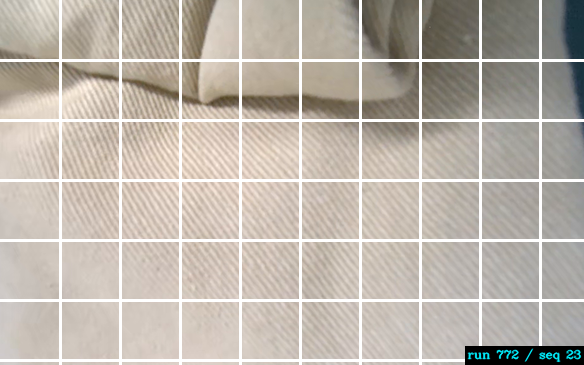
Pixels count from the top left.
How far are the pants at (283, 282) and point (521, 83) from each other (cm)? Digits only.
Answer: 6.3
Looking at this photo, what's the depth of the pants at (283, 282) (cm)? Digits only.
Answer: 10.0
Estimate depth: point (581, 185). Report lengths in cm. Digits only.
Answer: 10.1
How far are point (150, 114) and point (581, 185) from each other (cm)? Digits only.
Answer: 9.6
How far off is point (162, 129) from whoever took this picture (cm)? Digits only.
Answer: 10.5
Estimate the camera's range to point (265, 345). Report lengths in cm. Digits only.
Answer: 10.2
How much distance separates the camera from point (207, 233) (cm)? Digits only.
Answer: 10.1
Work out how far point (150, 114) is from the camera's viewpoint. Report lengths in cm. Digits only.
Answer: 10.5
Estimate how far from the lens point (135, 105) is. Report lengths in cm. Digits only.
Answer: 10.5
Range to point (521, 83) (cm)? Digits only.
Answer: 9.9
